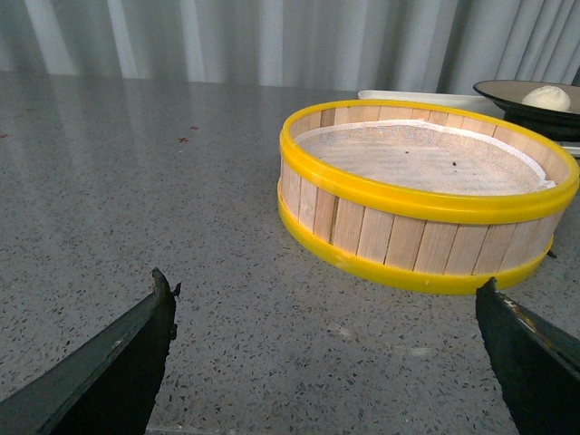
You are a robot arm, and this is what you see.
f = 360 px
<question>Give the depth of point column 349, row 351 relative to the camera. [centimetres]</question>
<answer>About 18.5 centimetres.</answer>
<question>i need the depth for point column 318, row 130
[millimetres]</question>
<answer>About 351 millimetres.</answer>
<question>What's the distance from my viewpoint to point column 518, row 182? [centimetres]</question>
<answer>About 29.5 centimetres.</answer>
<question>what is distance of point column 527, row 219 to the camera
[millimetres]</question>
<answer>About 202 millimetres.</answer>
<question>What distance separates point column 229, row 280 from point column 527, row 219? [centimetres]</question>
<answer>About 17.8 centimetres.</answer>
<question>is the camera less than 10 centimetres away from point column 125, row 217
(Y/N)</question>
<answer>N.</answer>
